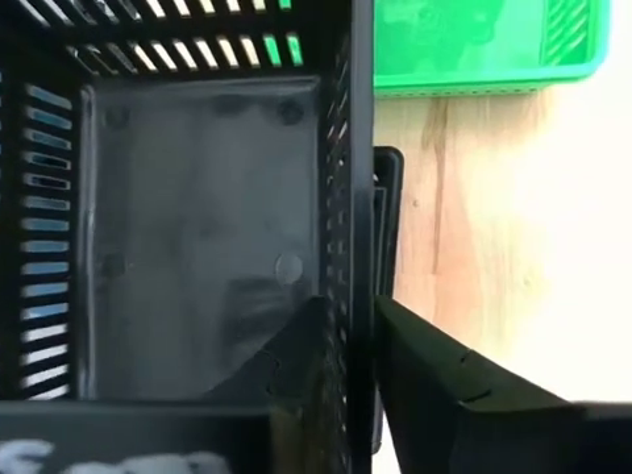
Operator: How far is pixel (549, 119) from where the picture was taken? Round it. Say it as you would aloud.
Robot: twenty-three centimetres
Operator: please estimate depth for pixel (59, 210)
Round it. Say it as you would aloud.
Robot: seventeen centimetres
Operator: Check: pixel (393, 90) nearer than 10 centimetres to camera? Yes or no?
Robot: no
Operator: depth of pixel (418, 203) relative to pixel (368, 232), how much more
Round it. Say it as you would aloud.
Robot: sixteen centimetres
Operator: Is pixel (174, 138) more in the foreground than pixel (453, 187)? Yes or no?
Robot: yes
Operator: How far are pixel (393, 90) and pixel (549, 119) from each other? Round it. Say it as you would aloud.
Robot: nine centimetres
